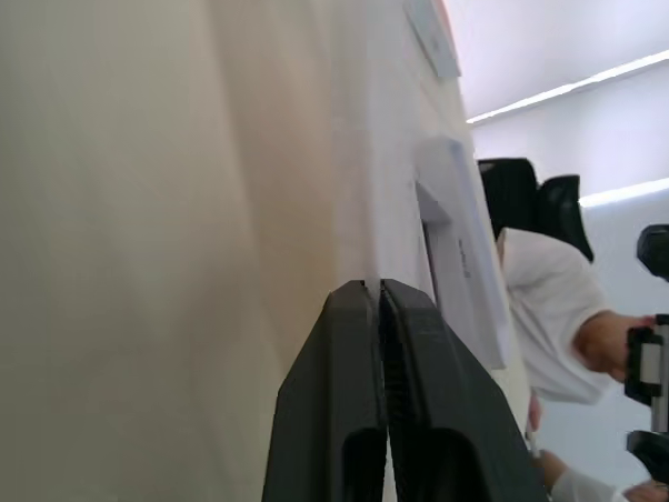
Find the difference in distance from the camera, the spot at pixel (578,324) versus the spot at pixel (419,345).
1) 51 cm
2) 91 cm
2
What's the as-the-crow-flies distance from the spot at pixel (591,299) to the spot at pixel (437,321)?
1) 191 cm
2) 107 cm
2
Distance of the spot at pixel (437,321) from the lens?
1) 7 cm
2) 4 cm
1
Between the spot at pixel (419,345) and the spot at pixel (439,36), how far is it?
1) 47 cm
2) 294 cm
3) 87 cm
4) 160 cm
1
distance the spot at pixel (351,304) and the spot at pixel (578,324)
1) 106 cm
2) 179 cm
1
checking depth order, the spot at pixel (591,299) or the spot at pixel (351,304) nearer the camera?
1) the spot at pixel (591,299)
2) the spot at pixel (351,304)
2
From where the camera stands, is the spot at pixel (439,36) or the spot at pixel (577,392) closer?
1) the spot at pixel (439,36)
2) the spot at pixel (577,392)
1
